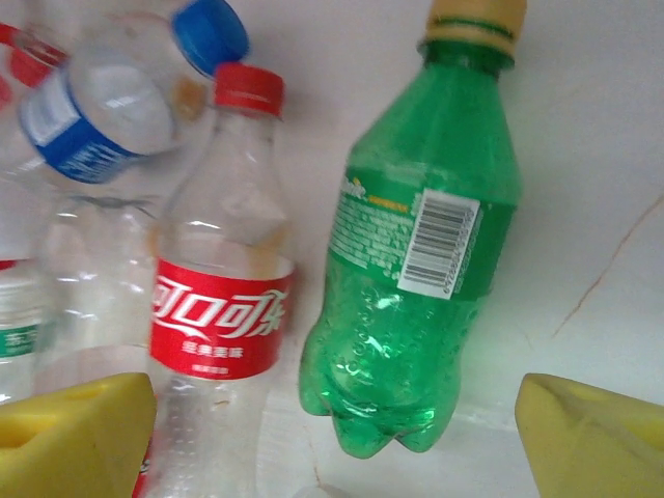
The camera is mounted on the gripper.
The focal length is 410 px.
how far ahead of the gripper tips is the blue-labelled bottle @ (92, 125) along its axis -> That'd be 4.8 inches.
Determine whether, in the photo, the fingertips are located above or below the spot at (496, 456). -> In the photo, the fingertips are above the spot at (496, 456).
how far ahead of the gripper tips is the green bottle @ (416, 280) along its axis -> That'd be 1.5 inches.
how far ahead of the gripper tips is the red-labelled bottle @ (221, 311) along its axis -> That'd be 2.6 inches.
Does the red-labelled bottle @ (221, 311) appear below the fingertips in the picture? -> No.
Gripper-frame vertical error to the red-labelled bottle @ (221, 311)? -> It's 0.9 inches down.
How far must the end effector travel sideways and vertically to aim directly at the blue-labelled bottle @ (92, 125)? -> You'd go 4.4 inches left and 1.6 inches up.
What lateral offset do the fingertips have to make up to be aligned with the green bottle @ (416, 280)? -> It's 1.0 inches right.
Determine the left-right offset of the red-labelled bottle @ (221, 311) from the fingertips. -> My estimate is 1.8 inches left.
